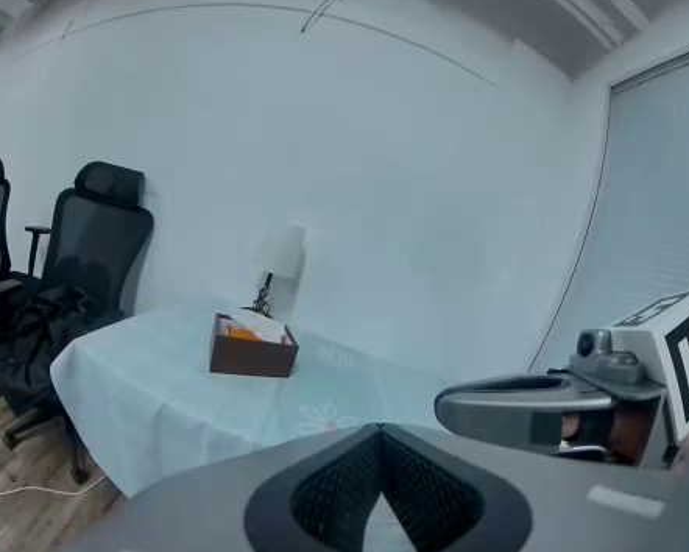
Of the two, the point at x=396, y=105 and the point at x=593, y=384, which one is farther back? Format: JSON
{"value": "point at x=396, y=105"}
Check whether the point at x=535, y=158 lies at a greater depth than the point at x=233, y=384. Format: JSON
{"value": true}
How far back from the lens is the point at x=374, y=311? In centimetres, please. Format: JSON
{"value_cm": 93.6}
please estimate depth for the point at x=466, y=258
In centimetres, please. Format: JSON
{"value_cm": 85.2}
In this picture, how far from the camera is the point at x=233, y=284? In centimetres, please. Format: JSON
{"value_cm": 95.0}
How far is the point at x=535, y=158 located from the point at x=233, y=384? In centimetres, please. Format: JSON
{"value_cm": 130.2}
